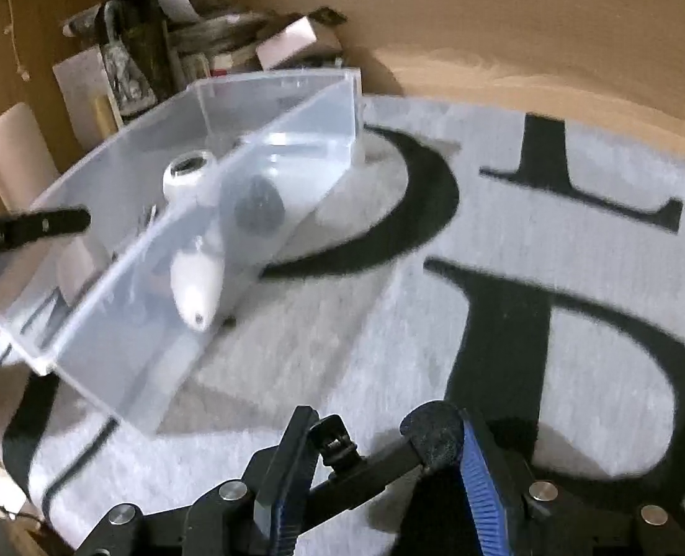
The image puts the spot at (x=326, y=396) at a depth of 0.155 meters.
The actual distance between the spot at (x=639, y=441) and the spot at (x=110, y=245) is close to 0.353 meters.
The spot at (x=639, y=441) is at a depth of 0.113 meters.
The camera is separated from the spot at (x=154, y=113) by 0.270 meters.
As for the spot at (x=110, y=245) and the spot at (x=156, y=287), the farther away is the spot at (x=110, y=245).
The distance between the lens and the spot at (x=458, y=251) is 0.209 meters.
